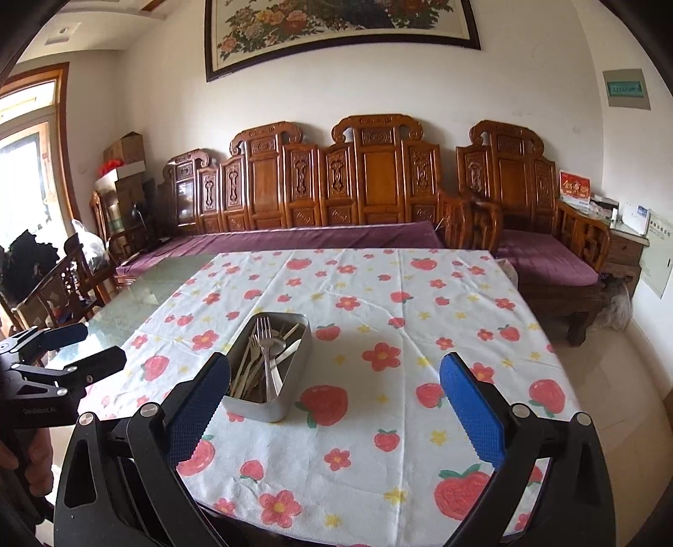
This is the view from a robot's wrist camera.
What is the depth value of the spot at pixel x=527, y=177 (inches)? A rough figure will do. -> Roughly 44 in.
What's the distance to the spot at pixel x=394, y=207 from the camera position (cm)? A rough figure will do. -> It's about 139 cm away.
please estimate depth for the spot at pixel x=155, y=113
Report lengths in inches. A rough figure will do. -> 55 in.
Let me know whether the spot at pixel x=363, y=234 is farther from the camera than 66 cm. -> Yes
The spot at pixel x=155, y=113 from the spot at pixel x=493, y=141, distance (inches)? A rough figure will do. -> ~99 in
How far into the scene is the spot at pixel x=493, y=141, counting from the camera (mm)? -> 1122 mm from the camera.
